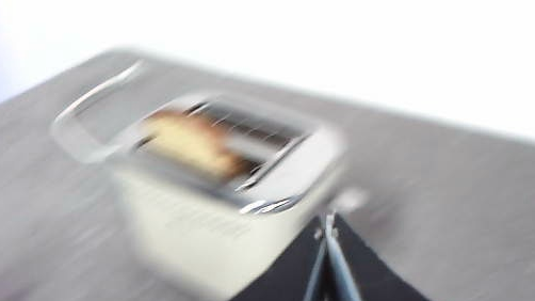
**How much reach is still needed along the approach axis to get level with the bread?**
About 35.9 cm

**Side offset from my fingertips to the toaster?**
Left: 12.0 cm

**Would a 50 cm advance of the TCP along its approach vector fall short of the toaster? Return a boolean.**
False

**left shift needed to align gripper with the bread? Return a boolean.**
True

